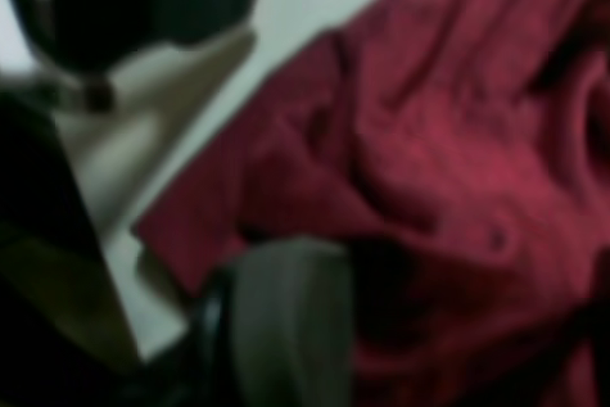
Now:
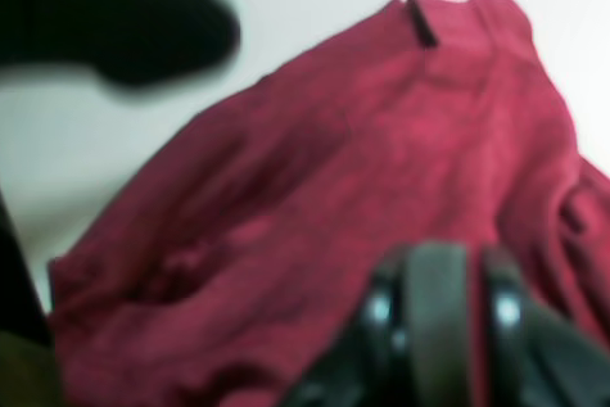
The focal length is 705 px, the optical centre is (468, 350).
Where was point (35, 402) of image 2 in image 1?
[70, 306]
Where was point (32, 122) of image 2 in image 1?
hidden
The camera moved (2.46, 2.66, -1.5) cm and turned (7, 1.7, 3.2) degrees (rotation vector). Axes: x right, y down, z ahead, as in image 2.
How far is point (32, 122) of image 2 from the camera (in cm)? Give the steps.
In image 1: hidden, so can't triangulate
Estimated depth ≈ 34.7 cm
